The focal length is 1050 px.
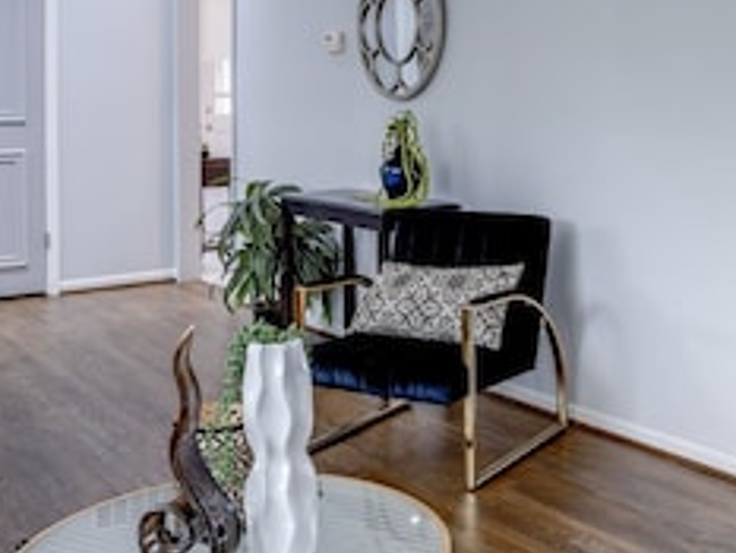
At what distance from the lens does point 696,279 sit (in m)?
3.47

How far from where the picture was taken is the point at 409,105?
4.82 metres

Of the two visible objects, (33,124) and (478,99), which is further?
(33,124)

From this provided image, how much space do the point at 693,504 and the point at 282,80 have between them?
11.1ft

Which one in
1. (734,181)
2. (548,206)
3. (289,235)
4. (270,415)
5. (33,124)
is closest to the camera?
(270,415)

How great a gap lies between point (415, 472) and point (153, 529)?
1677 millimetres

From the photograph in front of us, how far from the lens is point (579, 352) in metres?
4.01

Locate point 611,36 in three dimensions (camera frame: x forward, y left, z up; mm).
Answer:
(3651, -880, 866)

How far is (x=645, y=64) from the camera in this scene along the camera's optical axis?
3.53 metres

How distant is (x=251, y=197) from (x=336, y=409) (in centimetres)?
118

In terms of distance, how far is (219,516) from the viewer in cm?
196

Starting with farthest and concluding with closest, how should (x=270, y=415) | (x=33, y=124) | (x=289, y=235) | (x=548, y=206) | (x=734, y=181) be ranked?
(x=33, y=124) → (x=289, y=235) → (x=548, y=206) → (x=734, y=181) → (x=270, y=415)

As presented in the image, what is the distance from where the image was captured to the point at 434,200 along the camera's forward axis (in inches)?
181

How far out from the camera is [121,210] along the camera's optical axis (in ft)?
22.9

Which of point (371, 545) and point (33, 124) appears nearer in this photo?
point (371, 545)

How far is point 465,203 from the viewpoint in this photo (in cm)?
453

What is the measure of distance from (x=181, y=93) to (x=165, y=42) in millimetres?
348

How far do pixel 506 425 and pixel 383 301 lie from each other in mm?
694

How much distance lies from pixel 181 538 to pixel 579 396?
232 cm

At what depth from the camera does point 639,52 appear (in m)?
3.54

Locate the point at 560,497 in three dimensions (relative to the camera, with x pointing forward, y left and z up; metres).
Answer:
(3.32, -0.61, -0.68)

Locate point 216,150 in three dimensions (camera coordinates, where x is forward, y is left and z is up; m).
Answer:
(11.15, 1.54, 1.34)

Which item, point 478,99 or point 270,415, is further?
point 478,99
